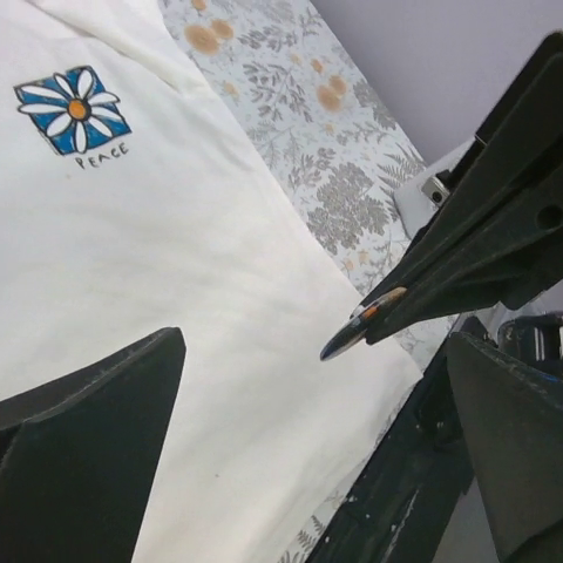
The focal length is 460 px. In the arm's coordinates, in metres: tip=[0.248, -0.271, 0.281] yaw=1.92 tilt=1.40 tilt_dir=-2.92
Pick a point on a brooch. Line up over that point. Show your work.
Brooch: at (357, 329)
Going straight down, the gripper lands at: (111, 442)
Gap right in the picture: about 0.029 m
Gap up in the picture: about 0.015 m
Picture right, in the arm's axes = (cos(yaw), sin(yaw)) = (cos(1.92), sin(1.92)) = (-0.342, 0.940)
Picture up, in the arm's axes = (-sin(yaw), cos(yaw)) = (-0.940, -0.342)
Move = gap right * picture right + gap up * picture up = 0.029 * (-0.342, 0.940) + 0.015 * (-0.940, -0.342) = (-0.024, 0.022) m
New position = tip + move = (0.248, -0.271) + (-0.024, 0.022) = (0.224, -0.249) m
Distance to move = sqrt((-0.024)^2 + 0.022^2) = 0.033 m
Lined up already (within 0.02 m)? 0.033 >= 0.02, so no
